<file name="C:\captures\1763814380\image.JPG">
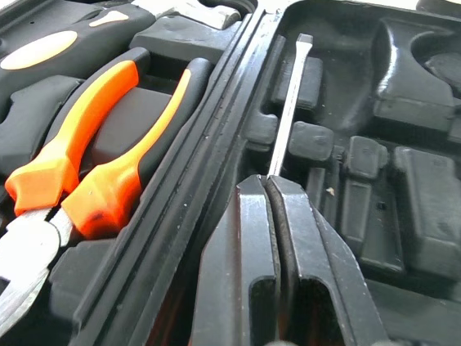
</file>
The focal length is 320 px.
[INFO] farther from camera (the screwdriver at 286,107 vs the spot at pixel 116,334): screwdriver at 286,107
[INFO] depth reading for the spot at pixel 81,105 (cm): 13.1
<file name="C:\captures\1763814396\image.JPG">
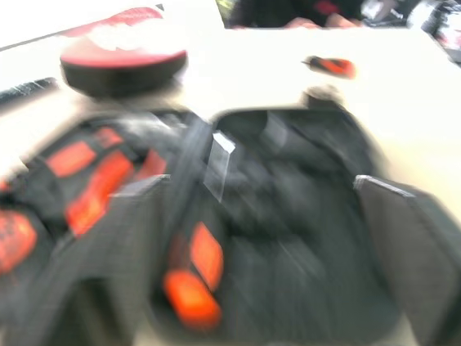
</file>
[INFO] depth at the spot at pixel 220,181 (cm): 23.6
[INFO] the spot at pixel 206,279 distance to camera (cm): 16.3
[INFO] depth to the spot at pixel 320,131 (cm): 29.8
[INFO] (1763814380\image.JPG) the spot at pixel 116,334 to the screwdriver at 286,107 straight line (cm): 10.6
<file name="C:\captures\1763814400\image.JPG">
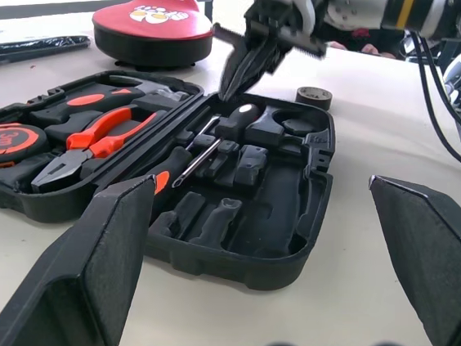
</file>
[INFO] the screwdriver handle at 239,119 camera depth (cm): 31.4
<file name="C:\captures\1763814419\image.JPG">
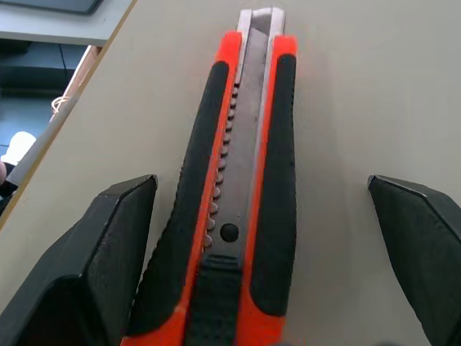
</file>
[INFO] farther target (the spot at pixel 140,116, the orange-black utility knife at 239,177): spot at pixel 140,116
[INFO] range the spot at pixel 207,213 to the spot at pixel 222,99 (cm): 3.8
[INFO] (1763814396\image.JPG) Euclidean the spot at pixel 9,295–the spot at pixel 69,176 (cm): 10.7
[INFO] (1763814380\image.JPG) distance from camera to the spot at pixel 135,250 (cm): 9.0
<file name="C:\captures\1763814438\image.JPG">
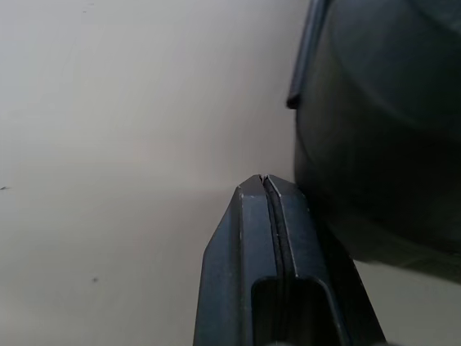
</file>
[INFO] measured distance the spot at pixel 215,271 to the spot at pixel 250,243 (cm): 0.9
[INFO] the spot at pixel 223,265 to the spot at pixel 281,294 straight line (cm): 1.2
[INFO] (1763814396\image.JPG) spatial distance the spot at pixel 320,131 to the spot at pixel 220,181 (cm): 11.9
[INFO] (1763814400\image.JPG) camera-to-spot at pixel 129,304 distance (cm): 8.0
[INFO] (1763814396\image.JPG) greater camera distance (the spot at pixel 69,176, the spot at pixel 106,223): spot at pixel 69,176
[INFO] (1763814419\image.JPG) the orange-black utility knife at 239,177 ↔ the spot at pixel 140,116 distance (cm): 5.0
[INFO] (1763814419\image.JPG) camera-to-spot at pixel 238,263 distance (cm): 8.0
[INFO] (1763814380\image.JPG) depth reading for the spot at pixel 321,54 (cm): 18.8
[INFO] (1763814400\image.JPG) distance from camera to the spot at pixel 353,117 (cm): 41.2
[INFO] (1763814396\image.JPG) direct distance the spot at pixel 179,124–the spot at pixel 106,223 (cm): 25.6
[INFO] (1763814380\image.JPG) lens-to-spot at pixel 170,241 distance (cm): 9.2
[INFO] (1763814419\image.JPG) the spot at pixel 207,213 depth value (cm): 8.5
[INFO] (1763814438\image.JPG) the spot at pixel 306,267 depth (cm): 6.0
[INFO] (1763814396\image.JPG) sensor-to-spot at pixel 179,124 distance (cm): 32.2
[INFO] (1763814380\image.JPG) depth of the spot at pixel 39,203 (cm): 10.3
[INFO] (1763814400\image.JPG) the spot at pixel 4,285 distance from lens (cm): 17.3
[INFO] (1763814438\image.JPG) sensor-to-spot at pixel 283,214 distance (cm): 6.9
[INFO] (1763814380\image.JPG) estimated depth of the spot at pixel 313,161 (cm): 12.0
